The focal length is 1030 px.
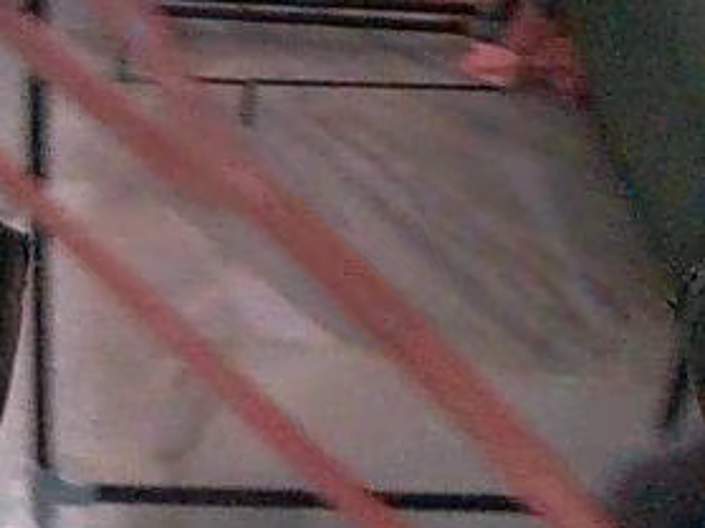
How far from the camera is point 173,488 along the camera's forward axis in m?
0.875

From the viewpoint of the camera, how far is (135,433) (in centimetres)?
94.6

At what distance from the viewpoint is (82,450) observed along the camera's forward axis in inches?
36.44

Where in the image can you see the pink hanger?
(289,289)

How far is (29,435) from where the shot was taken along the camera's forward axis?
0.926 metres
